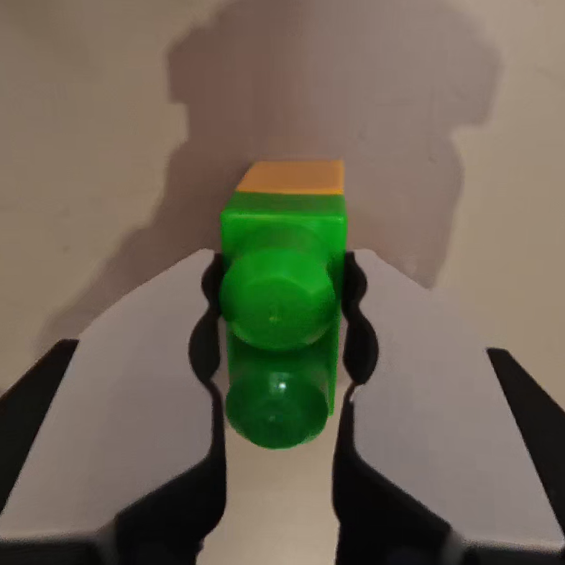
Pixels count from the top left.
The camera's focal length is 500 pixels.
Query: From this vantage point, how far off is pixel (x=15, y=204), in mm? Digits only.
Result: 192
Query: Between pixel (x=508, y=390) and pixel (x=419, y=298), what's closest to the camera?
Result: pixel (x=508, y=390)
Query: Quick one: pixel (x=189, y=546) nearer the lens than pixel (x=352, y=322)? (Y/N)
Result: Y.
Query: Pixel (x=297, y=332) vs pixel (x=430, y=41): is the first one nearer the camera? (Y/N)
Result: Y.
